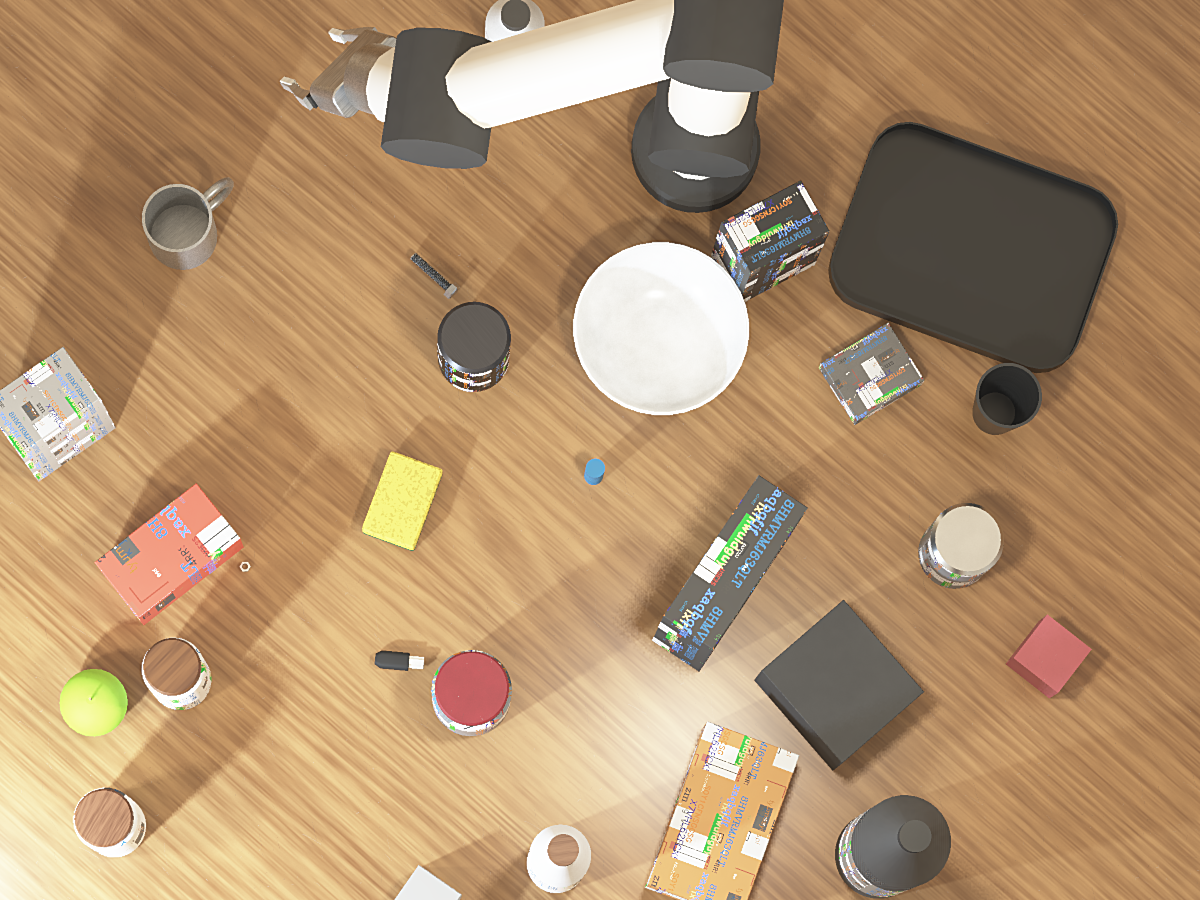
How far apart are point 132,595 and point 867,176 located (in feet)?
2.887

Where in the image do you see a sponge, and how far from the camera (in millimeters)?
[402,501], 3789 millimeters

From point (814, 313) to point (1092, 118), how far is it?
36.4cm

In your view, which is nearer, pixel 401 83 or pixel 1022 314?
pixel 401 83

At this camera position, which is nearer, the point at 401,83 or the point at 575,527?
the point at 401,83

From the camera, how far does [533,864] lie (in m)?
3.617

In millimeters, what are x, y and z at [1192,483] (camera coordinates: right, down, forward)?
(614, 35, 3851)

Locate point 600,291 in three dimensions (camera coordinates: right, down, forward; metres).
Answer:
(0.001, -0.163, 3.829)

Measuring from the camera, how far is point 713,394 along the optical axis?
3787 millimetres

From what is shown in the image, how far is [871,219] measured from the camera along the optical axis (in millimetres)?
3881

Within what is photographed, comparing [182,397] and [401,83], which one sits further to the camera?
[182,397]

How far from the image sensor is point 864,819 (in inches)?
139.75

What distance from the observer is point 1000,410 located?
385.1 cm

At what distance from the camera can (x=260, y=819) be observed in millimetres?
3756

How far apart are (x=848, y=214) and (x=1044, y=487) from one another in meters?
0.348

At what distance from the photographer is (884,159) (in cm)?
389.2

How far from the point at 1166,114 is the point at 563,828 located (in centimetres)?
100.5

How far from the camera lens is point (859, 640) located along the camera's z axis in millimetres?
3713
